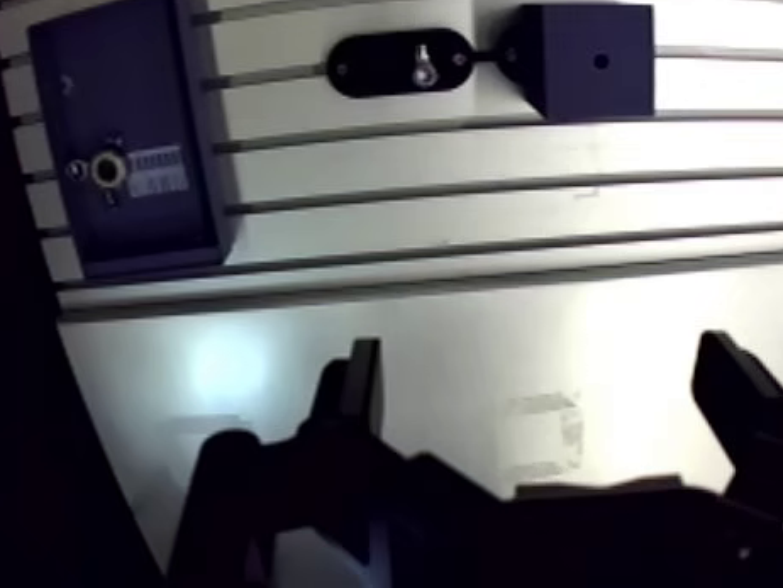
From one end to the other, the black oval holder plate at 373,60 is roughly 4.1 inches.
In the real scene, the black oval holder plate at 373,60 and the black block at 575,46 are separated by 5.6 inches, point to point.
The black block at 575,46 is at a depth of 15.0 inches.
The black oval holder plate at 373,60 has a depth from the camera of 17.2 inches.
